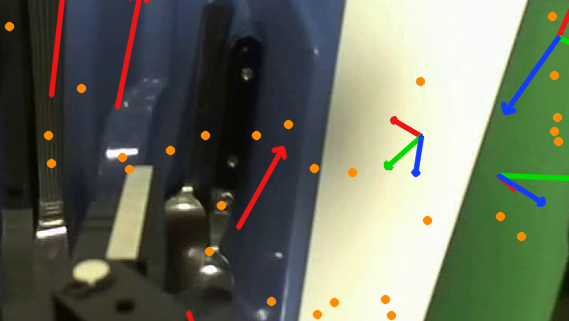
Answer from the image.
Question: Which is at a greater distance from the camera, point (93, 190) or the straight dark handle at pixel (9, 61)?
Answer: point (93, 190)

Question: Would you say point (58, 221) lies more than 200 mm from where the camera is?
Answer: yes

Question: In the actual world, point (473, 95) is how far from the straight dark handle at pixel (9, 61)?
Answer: approx. 233 mm

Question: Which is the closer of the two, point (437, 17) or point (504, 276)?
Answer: point (437, 17)

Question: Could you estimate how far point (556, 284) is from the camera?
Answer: approx. 446 mm

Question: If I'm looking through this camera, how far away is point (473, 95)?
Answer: approx. 384 mm

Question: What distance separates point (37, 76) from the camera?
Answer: approx. 255 mm

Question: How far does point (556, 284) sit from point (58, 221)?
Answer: approx. 290 mm

